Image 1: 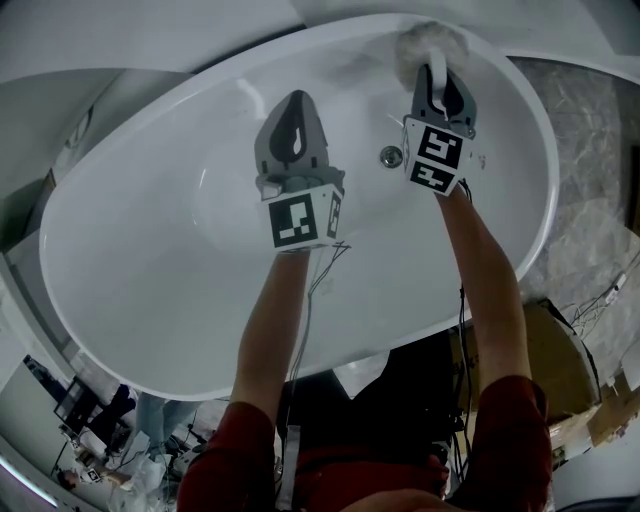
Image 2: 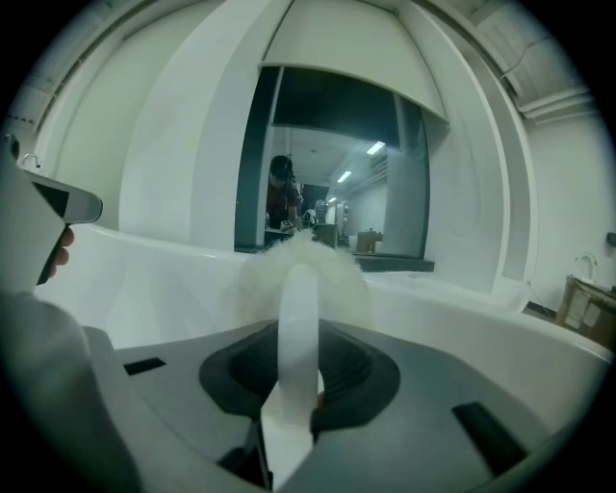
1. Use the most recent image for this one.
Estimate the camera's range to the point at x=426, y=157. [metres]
0.538
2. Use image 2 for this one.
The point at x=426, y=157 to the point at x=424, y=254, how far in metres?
0.495
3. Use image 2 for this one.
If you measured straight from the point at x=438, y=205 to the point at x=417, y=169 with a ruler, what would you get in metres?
0.232
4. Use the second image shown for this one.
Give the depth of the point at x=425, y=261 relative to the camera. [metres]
0.542
